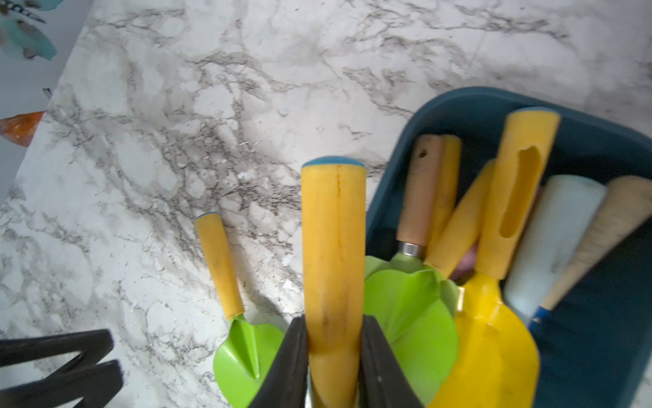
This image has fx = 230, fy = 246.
Quick one: the yellow handle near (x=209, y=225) wider than 3.7 cm? (Y/N)
N.
If someone slid the yellow handle over to the shovel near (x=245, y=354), would it travel up or down in the frame?
Down.
